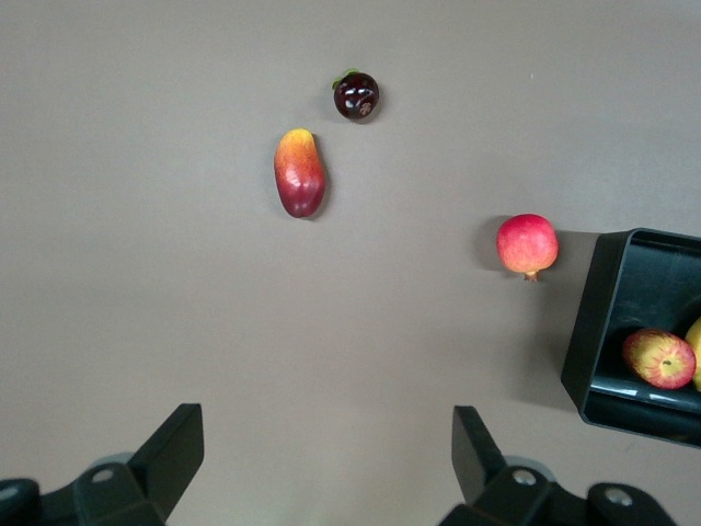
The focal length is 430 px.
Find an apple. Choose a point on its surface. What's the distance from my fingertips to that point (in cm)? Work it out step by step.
Where the fingertips would meet: at (327, 428), depth: about 16.4 cm
Apple: at (659, 359), depth: about 52.3 cm
Forward = object depth - fingertip depth = 52.3 - 16.4 = 35.9 cm
Right of the fingertips: about 39.1 cm
Down from the fingertips: about 5.2 cm
Straight-line distance = sqrt(forward^2 + right^2 + down^2) = sqrt(35.9^2 + 39.1^2 + 5.2^2) = 53.3 cm
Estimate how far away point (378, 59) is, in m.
0.591
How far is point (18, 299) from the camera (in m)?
0.716
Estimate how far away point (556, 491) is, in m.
0.103
